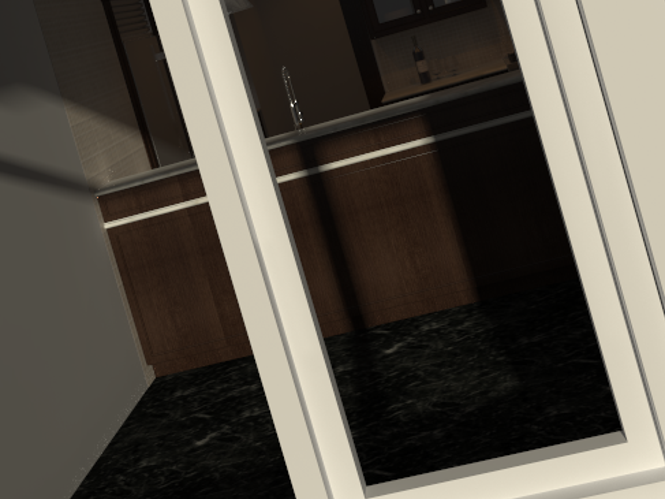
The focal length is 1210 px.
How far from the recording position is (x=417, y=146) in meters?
6.26

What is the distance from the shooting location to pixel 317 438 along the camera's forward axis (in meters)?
2.62

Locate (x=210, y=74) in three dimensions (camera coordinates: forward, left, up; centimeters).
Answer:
(246, 25, 36)

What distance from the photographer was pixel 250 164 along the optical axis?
8.18 feet

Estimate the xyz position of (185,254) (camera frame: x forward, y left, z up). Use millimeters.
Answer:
(6518, 793, -30)

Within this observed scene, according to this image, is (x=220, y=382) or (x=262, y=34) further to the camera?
(x=262, y=34)

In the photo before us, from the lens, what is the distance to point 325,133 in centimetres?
627

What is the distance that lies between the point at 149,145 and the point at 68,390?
2.52 metres

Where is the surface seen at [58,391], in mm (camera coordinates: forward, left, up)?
(5399, 1217, -627)

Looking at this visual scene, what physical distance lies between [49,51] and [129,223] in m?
1.02

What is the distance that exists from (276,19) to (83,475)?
826 cm

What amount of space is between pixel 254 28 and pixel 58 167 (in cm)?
672

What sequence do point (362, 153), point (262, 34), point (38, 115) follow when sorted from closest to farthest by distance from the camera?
1. point (38, 115)
2. point (362, 153)
3. point (262, 34)

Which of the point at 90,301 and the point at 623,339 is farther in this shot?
the point at 90,301

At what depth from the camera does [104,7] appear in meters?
7.42

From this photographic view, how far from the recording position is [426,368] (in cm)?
567

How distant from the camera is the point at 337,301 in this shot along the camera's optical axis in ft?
21.3

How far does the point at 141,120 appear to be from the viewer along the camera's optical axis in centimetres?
766

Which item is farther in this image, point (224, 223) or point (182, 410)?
point (182, 410)

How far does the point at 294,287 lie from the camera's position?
2547mm

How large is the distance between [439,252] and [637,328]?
3.94 m

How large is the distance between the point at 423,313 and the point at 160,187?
1.55 m

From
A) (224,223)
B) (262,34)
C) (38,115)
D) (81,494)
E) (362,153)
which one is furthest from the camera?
(262,34)
